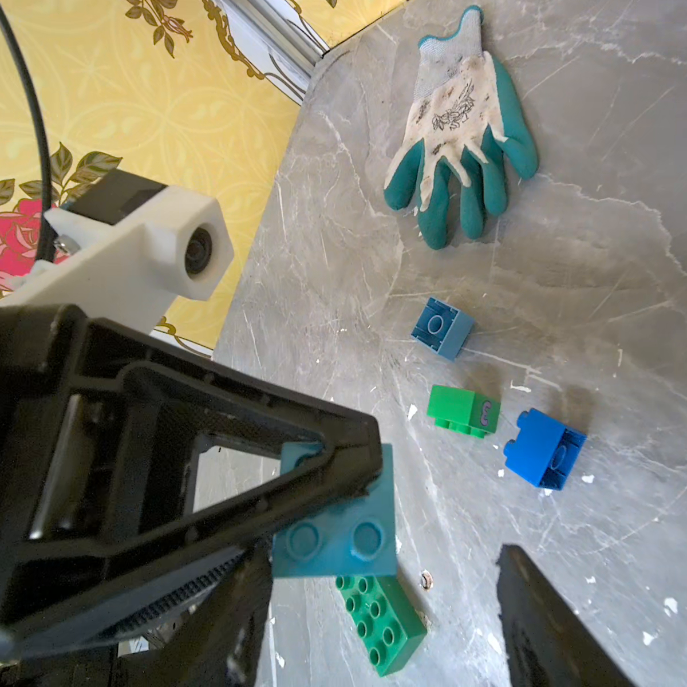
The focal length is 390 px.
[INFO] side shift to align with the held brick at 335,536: 11 mm left
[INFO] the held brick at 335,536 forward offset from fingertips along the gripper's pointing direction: 8 mm
